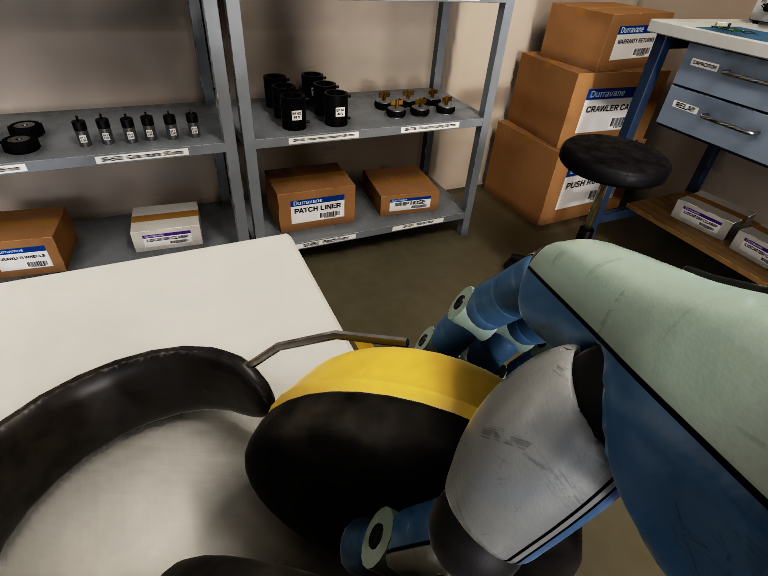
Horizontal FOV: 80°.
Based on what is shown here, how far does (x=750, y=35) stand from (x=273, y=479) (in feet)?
5.897

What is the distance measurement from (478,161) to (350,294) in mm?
745

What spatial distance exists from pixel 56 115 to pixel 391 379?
1.796 metres

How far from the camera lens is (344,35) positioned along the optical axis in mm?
1743

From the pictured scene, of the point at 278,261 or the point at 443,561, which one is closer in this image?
the point at 443,561

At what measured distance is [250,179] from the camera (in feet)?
4.842

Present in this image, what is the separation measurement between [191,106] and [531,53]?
57.28 inches

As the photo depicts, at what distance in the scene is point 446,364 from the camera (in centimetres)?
12.8

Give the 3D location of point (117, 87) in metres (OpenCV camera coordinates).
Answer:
(-0.893, -0.672, 1.536)

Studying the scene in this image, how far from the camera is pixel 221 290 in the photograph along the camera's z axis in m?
0.276

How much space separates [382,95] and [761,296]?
179.2cm

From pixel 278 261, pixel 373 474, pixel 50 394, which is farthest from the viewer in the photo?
pixel 278 261

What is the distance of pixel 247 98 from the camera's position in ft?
4.360

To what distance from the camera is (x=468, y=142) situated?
7.491 ft

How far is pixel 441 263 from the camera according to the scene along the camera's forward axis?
186.5 cm

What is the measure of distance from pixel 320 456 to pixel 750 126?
170.5cm

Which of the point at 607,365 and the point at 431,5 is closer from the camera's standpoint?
the point at 607,365

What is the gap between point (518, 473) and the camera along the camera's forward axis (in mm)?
73

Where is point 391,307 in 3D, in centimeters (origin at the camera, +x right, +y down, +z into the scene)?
(2.7, 6.9, 162.9)

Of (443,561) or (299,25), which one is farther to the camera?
(299,25)

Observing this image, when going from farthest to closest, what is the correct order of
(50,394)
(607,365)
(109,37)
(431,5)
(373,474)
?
(431,5) > (109,37) > (50,394) > (373,474) > (607,365)

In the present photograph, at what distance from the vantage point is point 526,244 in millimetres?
2023

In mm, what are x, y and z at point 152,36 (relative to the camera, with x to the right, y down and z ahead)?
(-755, -820, 1495)
